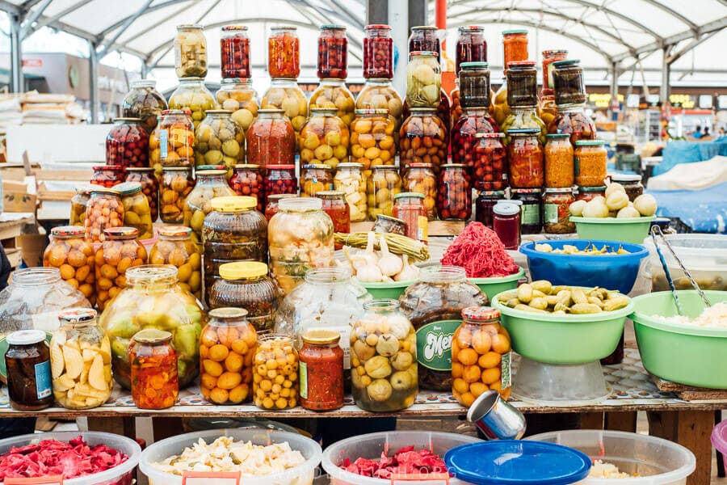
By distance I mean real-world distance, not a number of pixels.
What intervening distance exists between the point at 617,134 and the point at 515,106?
12883 millimetres

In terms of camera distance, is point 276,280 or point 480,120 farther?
point 480,120

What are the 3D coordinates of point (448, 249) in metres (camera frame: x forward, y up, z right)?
(2.09, -0.02, 0.25)

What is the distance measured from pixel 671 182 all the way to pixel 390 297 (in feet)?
20.0

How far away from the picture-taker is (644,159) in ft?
40.8

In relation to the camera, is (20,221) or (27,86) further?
(27,86)

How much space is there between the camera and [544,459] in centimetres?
164

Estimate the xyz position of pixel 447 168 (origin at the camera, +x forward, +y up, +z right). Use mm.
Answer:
(2627, 272, 308)

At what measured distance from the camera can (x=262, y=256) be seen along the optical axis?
2.12 m

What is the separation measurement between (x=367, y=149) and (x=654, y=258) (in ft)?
3.50

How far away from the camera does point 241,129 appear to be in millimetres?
2633

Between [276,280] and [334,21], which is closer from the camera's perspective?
[276,280]

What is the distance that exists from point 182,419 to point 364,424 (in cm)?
69

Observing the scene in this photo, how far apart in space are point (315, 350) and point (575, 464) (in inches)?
25.4

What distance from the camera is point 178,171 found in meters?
2.51

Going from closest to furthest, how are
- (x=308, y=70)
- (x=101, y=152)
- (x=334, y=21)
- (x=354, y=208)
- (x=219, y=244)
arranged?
(x=219, y=244) → (x=354, y=208) → (x=101, y=152) → (x=334, y=21) → (x=308, y=70)

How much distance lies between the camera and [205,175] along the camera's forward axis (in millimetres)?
2301

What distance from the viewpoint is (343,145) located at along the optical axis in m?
2.64

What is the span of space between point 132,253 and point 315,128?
2.87 feet

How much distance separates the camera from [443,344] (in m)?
1.81

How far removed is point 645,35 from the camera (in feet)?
61.4

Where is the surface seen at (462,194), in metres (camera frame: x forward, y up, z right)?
(2.64, 0.18, 0.37)

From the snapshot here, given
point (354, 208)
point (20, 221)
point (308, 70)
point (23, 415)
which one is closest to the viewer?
point (23, 415)
